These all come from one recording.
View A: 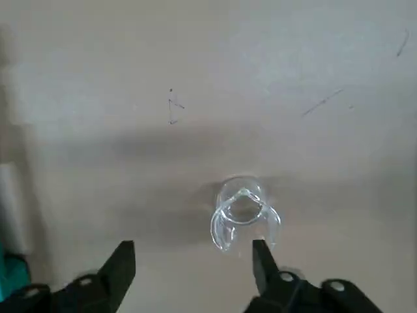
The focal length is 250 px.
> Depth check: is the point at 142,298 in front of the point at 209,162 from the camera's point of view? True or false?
false
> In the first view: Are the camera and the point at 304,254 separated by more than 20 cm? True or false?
true
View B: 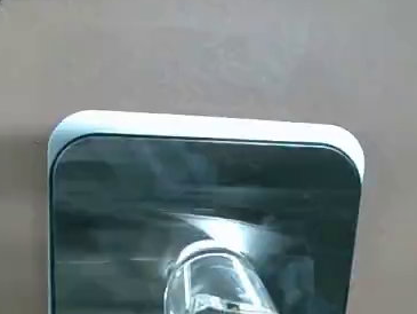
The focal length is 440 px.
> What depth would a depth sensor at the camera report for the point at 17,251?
about 21.2 cm
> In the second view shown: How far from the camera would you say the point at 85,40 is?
about 20.4 cm
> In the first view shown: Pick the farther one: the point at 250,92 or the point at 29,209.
the point at 29,209
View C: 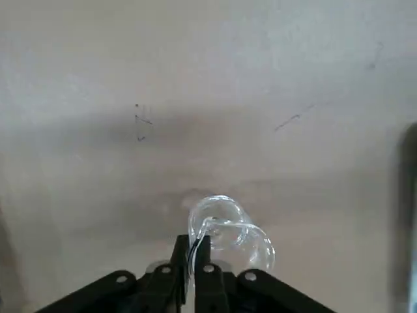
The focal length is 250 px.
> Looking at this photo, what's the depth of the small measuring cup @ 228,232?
about 21.7 cm
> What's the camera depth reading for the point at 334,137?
about 21.0 cm
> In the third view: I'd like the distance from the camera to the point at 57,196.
about 23.2 cm
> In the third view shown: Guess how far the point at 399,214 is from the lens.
about 22.4 cm
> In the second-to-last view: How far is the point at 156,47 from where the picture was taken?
about 20.7 cm
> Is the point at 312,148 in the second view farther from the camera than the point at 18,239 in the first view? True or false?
false
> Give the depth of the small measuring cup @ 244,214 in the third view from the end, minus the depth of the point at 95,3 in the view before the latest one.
3.7 cm
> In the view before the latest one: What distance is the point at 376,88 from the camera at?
about 21.8 cm
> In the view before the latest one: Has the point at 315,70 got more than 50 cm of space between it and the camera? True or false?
false
